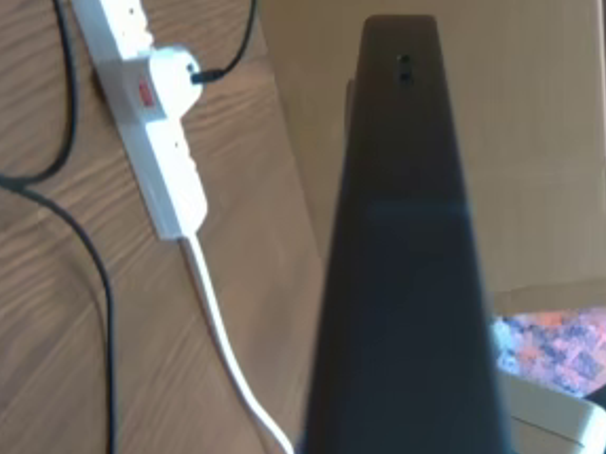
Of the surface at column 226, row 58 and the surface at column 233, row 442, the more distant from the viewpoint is the surface at column 226, row 58.
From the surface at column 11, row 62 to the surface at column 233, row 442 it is 0.399 meters.
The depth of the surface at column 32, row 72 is 0.474 meters.
